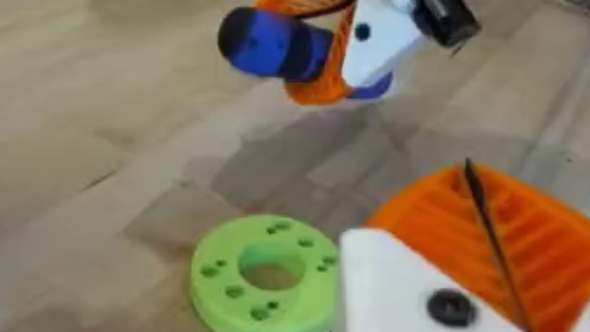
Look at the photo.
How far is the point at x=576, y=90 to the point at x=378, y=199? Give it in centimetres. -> 29.8 cm
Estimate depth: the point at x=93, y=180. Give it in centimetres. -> 42.2 cm
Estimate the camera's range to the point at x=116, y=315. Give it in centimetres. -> 33.9 cm
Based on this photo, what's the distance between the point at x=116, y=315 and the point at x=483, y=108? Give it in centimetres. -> 37.3 cm
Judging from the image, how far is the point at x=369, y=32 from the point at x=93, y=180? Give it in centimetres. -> 20.2 cm
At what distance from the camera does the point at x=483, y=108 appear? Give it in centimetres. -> 57.0 cm
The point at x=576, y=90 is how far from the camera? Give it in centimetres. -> 62.1 cm
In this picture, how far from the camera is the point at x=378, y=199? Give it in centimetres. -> 44.5 cm
